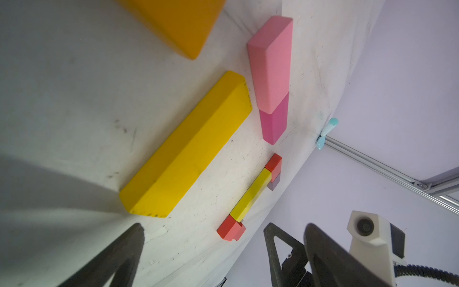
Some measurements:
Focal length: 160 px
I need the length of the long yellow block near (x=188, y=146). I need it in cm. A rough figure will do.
About 9 cm, I think.

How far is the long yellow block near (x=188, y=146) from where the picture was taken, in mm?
Somewhere near 85 mm.

